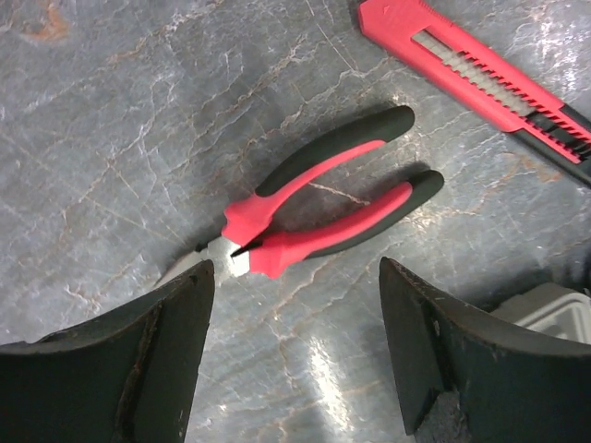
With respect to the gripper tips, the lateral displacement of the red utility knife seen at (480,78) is 86 mm right.
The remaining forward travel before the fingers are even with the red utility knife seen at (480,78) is 77 mm.
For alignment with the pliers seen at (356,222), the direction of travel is right.
